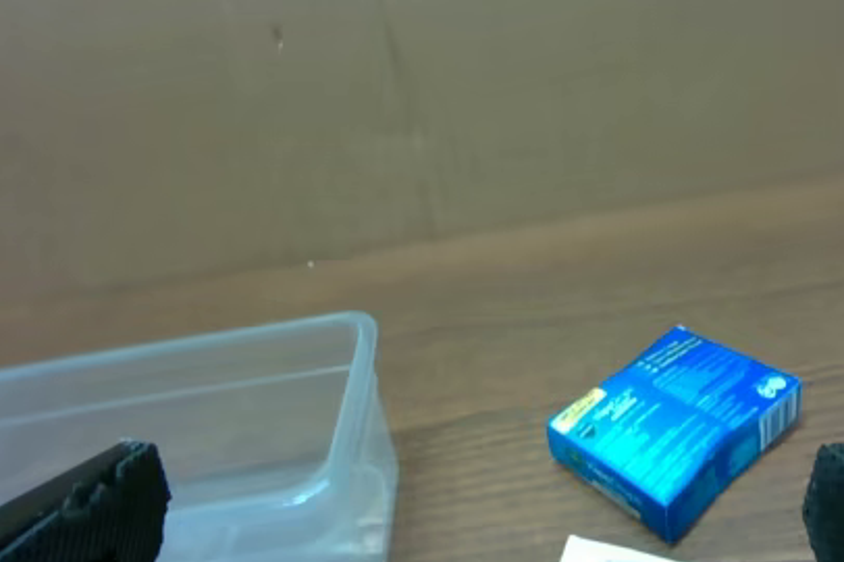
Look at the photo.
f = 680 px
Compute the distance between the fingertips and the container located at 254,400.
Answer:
About 33.1 centimetres
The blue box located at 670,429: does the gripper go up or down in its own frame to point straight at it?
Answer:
Down
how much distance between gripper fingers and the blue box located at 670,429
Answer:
About 27.1 centimetres
